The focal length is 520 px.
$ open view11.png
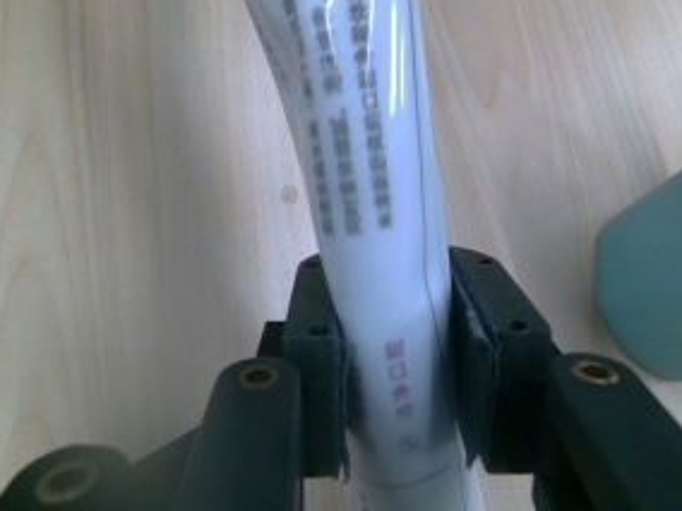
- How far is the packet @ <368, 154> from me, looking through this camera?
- ~6.9cm
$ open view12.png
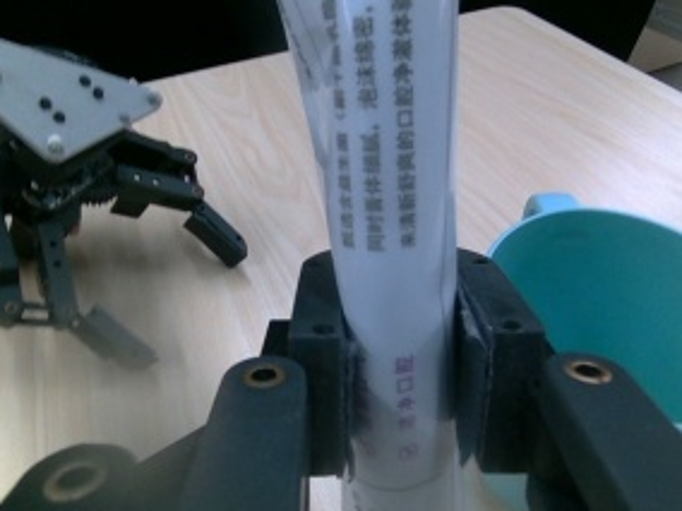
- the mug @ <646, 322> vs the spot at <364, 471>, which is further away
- the mug @ <646, 322>
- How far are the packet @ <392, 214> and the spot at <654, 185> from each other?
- ~35.8cm
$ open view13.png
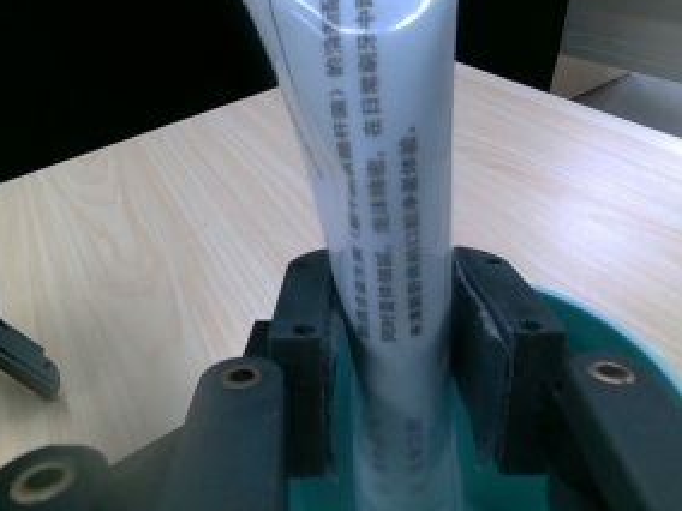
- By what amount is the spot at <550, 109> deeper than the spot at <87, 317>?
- ~12.3cm
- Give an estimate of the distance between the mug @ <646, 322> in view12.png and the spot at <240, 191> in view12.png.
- ~27.3cm
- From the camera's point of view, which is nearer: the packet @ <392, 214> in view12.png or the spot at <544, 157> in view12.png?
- the packet @ <392, 214> in view12.png
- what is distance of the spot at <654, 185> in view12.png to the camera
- ~35.9cm
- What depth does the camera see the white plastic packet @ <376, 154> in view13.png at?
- ~7.0cm
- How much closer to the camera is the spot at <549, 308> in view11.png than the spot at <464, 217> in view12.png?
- 15.2cm
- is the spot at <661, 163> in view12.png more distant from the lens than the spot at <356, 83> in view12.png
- yes
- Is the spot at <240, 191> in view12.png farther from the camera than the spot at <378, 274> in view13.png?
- yes
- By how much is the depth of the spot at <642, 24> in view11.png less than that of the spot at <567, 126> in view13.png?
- 13.6cm
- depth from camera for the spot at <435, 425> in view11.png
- ~8.5cm
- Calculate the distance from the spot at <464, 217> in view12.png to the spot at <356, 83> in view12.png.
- ~29.1cm
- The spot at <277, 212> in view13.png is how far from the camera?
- ~35.1cm
